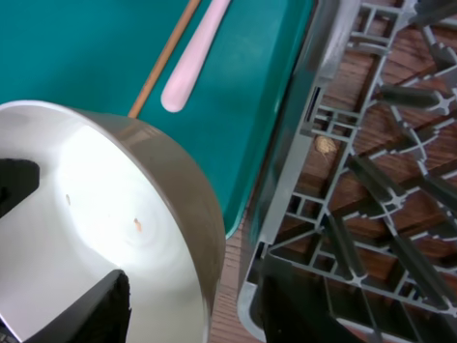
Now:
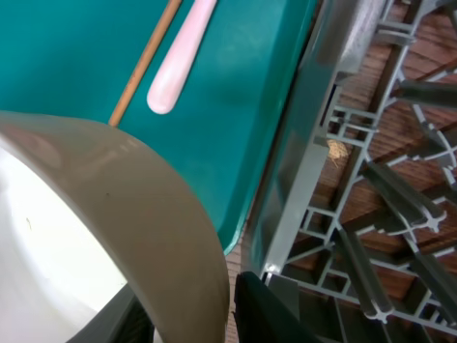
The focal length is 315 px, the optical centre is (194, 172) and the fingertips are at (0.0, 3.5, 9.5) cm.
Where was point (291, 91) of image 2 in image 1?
[286, 93]
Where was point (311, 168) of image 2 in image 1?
[297, 156]
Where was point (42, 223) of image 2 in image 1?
[80, 194]
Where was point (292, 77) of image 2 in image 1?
[287, 82]
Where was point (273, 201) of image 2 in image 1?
[268, 188]
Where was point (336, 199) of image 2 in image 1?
[326, 189]
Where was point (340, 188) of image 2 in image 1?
[329, 179]
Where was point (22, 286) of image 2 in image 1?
[62, 248]
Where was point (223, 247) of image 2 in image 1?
[226, 231]
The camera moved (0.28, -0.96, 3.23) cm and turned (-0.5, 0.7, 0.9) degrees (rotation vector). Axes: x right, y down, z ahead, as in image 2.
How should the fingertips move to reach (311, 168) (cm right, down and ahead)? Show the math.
Match in image 1: (297, 156)
Lens distortion: small
Without the rotation = (297, 156) rotated by (0.5, -0.7, -0.9) degrees = (293, 152)
Disparity in x = 293 - 311 = -18 px
Pixels from centre = 293 - 194 = 99 px
Depth = (focal length × move right - pixels from centre × move ahead) / disparity = (315 × 0.28 - 99 × 3.23) / (-18) = (88.2 - 319.77) / (-18) = -231.57 / (-18) = 12.9 cm
Right of the camera = (x - centre x) × depth / focal length = (311 - 194) × 12.9 / 315 = 4.8 cm
Down from the camera = (y - centre y) × depth / focal length = (168 - 172) × 12.9 / 315 = -0.2 cm
From the fingertips = (right, down, depth) - fingertips = (4.8, -0.2, 12.9) - (0.0, 3.5, 9.5) = (4.8, -3.7, 3.4) cm
If I closed now, would that point be between the fingertips? no
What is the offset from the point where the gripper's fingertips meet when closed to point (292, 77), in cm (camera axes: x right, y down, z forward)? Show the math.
Match in image 1: (287, 82)
Lens distortion: small
Without the rotation = (287, 82) rotated by (0.5, -0.7, -0.9) degrees = (282, 78)
Disparity in x = 282 - 292 = -10 px
Pixels from centre = 282 - 194 = 88 px
Depth = (focal length × move right - pixels from centre × move ahead) / disparity = (315 × 0.28 - 88 × 3.23) / (-10) = (88.2 - 284.24) / (-10) = -196.04 / (-10) = 19.6 cm
Right of the camera = (x - centre x) × depth / focal length = (292 - 194) × 19.6 / 315 = 6.1 cm
Down from the camera = (y - centre y) × depth / focal length = (77 - 172) × 19.6 / 315 = -5.9 cm
From the fingertips = (right, down, depth) - fingertips = (6.1, -5.9, 19.6) - (0.0, 3.5, 9.5) = (6.1, -9.4, 10.1) cm
If I closed now, would that point be between the fingertips? no
